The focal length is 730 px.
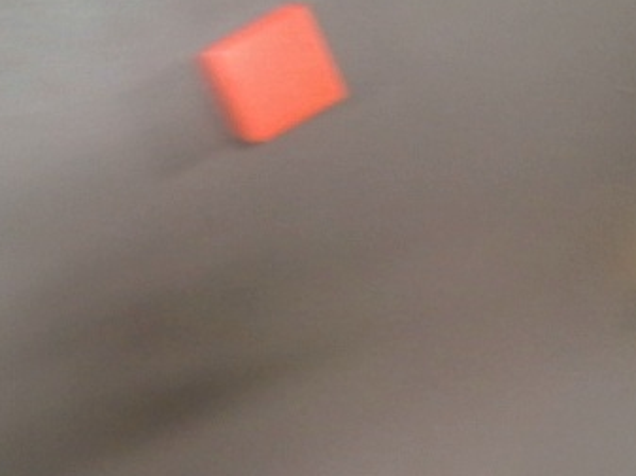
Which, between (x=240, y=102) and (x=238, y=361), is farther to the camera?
(x=238, y=361)

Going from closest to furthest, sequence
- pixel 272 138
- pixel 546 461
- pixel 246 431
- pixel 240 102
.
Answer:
pixel 240 102
pixel 272 138
pixel 246 431
pixel 546 461

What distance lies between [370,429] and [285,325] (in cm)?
9.4

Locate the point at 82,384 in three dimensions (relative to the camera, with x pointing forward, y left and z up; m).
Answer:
(0.406, 0.135, -0.084)

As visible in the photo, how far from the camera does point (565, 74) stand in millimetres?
460

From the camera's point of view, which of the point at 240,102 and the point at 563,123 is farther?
the point at 563,123

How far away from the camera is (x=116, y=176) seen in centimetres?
39.2

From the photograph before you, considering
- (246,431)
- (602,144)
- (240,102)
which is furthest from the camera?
(602,144)

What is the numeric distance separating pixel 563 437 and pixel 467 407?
0.084 m

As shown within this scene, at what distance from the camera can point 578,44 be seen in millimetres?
459

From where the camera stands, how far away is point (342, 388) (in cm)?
45.5

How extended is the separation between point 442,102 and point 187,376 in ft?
0.717

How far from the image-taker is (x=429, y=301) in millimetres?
462

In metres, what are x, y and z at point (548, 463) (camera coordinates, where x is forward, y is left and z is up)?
(0.514, -0.164, -0.161)

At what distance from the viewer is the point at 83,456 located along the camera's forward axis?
1.356ft

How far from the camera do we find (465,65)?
0.440 meters

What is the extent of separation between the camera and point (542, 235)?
477 mm

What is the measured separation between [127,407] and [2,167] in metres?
0.151

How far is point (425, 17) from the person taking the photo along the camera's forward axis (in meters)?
0.428

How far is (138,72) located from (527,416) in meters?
0.336

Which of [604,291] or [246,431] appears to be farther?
[604,291]

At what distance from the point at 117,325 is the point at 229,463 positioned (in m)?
0.113

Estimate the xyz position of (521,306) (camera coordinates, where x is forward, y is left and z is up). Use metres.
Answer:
(0.482, -0.132, -0.046)
